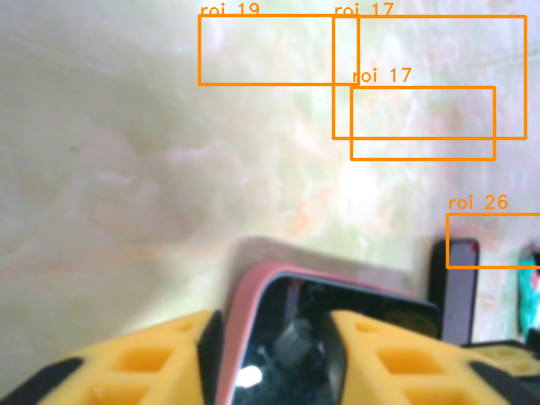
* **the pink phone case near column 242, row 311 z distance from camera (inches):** 4
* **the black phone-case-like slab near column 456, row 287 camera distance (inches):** 10
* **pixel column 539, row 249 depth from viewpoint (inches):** 21
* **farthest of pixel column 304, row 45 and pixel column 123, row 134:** pixel column 304, row 45
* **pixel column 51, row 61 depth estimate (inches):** 3
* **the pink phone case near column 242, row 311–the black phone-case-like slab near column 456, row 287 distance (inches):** 8
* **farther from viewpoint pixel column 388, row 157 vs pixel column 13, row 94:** pixel column 388, row 157
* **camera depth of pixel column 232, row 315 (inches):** 5
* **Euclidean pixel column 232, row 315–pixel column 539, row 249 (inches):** 25
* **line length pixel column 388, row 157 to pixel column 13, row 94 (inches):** 7
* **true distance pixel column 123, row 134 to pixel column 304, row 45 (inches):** 3
